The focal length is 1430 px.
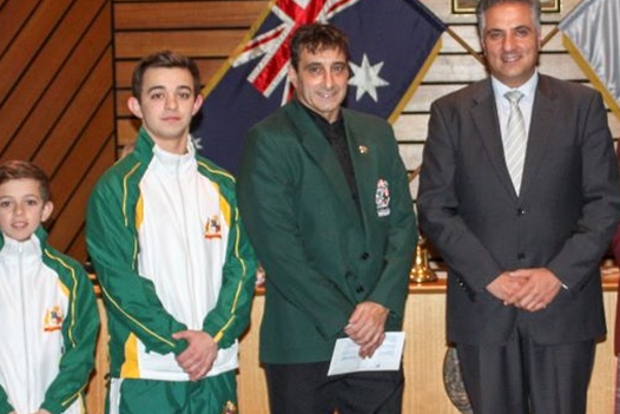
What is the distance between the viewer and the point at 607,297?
213 inches

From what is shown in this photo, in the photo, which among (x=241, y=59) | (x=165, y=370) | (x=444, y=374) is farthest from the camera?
(x=241, y=59)

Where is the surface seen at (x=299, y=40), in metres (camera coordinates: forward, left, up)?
(3.79, 0.02, 0.43)

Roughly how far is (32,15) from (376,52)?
175 cm

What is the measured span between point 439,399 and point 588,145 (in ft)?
5.81

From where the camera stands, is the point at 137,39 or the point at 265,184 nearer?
the point at 265,184

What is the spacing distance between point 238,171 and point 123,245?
39 centimetres

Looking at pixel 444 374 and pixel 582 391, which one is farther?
pixel 444 374

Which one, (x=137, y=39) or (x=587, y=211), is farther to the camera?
(x=137, y=39)

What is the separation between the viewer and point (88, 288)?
12.4 ft

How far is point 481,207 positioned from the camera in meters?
3.86

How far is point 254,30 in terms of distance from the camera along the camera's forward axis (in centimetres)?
743

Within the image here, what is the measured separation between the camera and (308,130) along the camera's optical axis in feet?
12.6

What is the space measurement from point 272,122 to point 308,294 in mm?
485

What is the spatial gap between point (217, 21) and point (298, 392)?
4251 millimetres

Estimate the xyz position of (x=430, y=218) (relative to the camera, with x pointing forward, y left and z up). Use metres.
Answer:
(3.89, -0.33, -0.03)

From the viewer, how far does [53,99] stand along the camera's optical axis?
24.6 feet

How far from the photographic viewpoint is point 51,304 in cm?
371

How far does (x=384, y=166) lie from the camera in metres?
3.90

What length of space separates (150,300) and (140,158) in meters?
0.38

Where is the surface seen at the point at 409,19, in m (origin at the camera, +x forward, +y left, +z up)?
(7.43, -0.51, 0.96)

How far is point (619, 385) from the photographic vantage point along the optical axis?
13.0 feet

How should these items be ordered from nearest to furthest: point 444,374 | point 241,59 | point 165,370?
1. point 165,370
2. point 444,374
3. point 241,59
